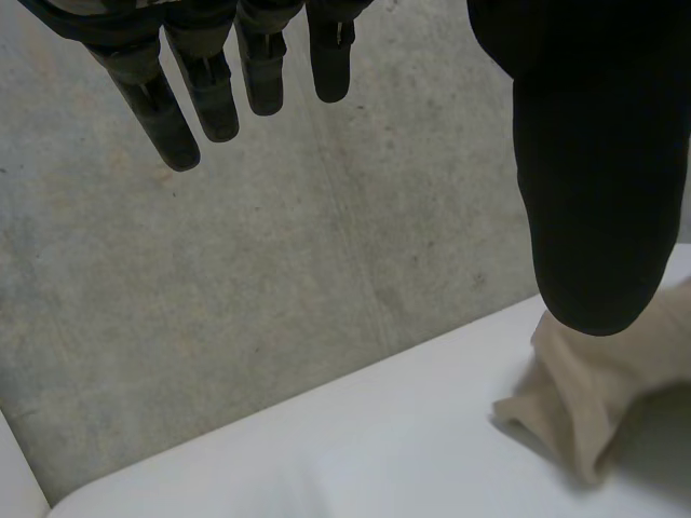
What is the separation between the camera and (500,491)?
1.308 ft

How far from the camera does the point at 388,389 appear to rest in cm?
65.6

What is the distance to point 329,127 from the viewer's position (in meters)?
0.689

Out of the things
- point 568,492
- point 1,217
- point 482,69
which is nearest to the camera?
point 568,492

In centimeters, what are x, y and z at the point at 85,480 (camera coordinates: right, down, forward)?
(-40.0, 33.5, 64.4)

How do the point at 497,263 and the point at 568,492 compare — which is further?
the point at 497,263

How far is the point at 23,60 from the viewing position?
56.8 centimetres

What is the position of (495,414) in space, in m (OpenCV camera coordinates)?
(0.181, 0.186, 0.515)

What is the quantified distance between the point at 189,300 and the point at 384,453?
0.369m

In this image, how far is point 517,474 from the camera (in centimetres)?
41.2

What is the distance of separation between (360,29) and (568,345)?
56.6 cm

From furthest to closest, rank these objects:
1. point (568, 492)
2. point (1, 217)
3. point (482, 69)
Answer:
1. point (482, 69)
2. point (1, 217)
3. point (568, 492)

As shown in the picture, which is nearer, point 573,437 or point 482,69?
point 573,437

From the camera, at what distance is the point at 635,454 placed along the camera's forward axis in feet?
1.272

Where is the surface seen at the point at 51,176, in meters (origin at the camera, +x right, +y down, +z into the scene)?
(-0.416, -0.121, 0.591)

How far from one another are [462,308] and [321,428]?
0.348 m

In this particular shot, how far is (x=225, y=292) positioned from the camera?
67.2cm

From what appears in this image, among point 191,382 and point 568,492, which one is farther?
point 191,382

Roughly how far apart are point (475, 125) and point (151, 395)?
2.330 ft

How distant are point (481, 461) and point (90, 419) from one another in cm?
56.7

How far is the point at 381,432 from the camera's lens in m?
0.557

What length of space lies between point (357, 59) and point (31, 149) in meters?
0.499

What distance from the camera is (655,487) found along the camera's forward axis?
350 millimetres
